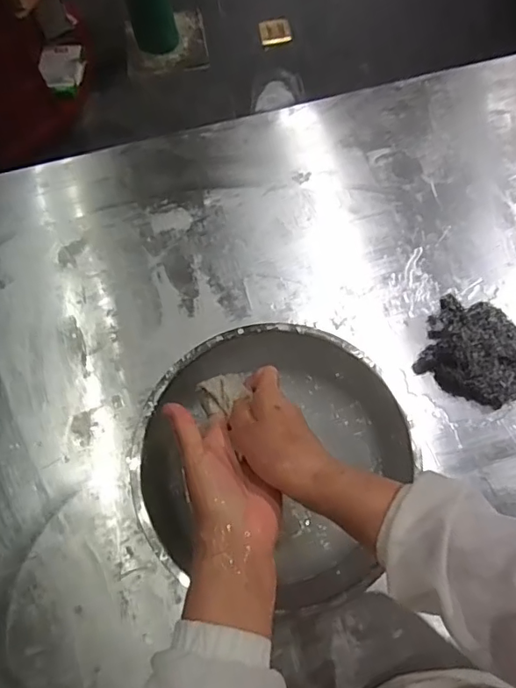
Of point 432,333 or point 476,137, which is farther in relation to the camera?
point 476,137

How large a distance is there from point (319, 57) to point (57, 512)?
194.6 cm

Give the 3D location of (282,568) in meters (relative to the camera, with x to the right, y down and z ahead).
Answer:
(0.026, 0.241, 0.561)

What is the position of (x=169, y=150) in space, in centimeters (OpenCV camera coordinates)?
(-13.8, -30.2, 81.5)

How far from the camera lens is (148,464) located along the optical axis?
21.04 inches

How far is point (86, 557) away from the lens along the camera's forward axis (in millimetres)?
598

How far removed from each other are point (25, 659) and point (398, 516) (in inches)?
18.22

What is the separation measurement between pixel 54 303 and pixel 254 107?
4.807 feet

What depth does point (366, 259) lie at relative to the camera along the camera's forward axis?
0.74m

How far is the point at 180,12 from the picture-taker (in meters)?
2.06

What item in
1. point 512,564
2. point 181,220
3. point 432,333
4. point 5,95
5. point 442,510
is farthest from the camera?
point 5,95

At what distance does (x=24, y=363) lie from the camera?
0.70 meters

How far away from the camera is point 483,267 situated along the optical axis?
72.1 centimetres

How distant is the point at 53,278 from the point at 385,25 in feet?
5.65

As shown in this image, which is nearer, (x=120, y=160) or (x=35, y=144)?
(x=120, y=160)

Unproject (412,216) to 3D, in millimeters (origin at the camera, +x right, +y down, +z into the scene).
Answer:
(223, -185, 756)

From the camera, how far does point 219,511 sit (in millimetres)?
392

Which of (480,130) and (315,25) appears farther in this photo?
(315,25)

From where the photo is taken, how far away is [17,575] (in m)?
0.60

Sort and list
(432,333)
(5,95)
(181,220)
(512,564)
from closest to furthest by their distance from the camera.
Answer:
(512,564) < (432,333) < (181,220) < (5,95)

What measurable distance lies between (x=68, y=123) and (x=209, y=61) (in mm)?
637

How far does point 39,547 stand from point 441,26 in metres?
2.17

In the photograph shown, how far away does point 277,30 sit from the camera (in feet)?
6.57
